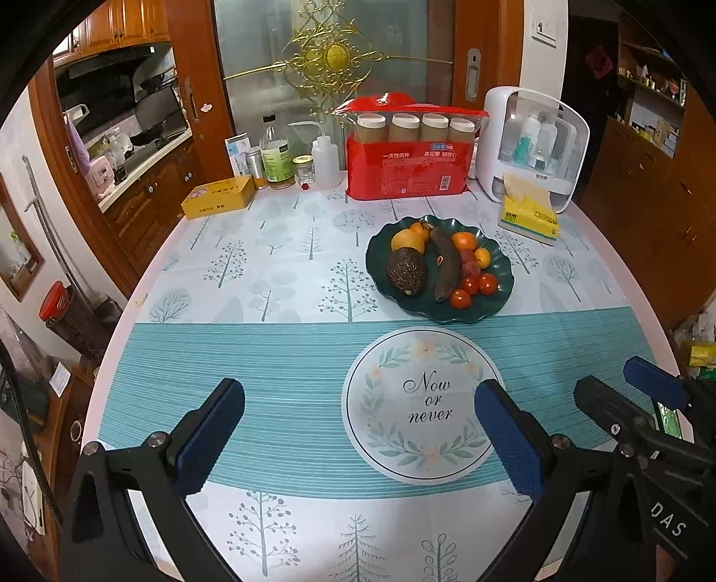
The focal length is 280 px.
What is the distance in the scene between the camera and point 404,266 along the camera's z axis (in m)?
0.367

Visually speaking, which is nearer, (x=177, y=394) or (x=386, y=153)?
(x=177, y=394)

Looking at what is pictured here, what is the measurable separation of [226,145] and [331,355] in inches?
24.97

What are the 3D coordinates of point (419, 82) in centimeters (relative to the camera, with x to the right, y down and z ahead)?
(16.8, -58.4, 54.0)

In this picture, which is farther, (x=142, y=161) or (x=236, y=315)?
(x=142, y=161)

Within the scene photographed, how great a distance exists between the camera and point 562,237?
497mm

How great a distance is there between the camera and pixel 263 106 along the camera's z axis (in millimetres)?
567

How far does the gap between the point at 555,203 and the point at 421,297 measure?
0.507m

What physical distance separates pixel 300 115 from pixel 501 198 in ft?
1.838

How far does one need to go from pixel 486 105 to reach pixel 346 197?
16.33 inches

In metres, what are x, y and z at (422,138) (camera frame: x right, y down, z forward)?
(0.134, -0.336, 0.477)

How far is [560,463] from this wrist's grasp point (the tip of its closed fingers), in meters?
0.098

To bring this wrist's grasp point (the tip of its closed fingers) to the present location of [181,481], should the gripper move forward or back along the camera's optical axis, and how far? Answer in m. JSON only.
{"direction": "back", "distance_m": 0.074}

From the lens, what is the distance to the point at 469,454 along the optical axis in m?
0.256

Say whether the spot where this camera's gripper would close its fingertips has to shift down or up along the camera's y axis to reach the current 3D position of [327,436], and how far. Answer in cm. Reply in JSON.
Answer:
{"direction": "down", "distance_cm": 11.3}

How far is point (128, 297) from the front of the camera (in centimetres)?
108.4

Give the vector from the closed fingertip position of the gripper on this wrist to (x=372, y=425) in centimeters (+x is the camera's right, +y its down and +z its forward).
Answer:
(1.9, 10.2, 15.7)

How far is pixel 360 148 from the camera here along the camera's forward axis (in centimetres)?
46.9

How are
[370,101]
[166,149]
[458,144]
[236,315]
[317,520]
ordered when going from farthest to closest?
[166,149] > [458,144] > [370,101] > [236,315] > [317,520]

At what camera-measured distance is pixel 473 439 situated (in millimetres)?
266

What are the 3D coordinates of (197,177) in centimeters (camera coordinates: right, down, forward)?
(-118.8, -93.9, 165.6)

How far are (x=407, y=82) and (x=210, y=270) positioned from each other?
2.177 feet

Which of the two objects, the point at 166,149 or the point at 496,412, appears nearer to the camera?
the point at 496,412

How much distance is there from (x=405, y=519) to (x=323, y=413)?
15.4 centimetres

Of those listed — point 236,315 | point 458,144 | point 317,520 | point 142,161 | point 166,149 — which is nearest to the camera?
point 317,520

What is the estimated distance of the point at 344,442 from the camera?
0.276m

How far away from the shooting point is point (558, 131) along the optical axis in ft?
1.474
